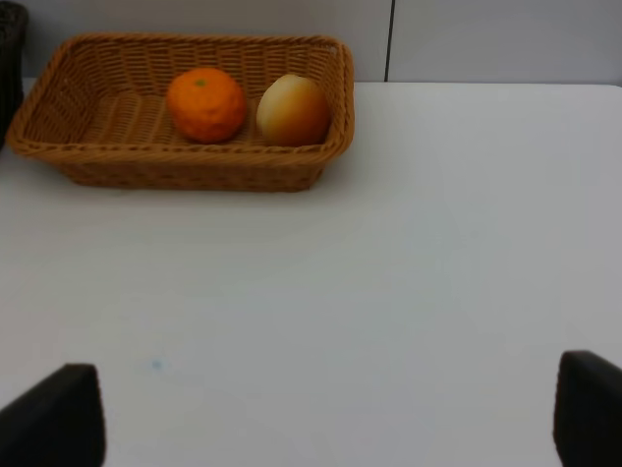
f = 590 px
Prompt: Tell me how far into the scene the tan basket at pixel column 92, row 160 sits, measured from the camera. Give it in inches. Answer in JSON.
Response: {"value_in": 19.5}

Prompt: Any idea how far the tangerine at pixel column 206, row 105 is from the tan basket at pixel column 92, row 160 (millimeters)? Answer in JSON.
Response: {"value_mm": 120}

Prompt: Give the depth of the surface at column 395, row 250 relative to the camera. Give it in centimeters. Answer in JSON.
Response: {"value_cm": 50.7}

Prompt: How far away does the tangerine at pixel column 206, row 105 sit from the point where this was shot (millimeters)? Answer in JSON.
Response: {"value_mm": 556}

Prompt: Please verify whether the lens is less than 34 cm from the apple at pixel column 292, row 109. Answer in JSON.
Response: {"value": false}

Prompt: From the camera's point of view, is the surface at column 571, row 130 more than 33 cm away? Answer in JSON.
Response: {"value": true}

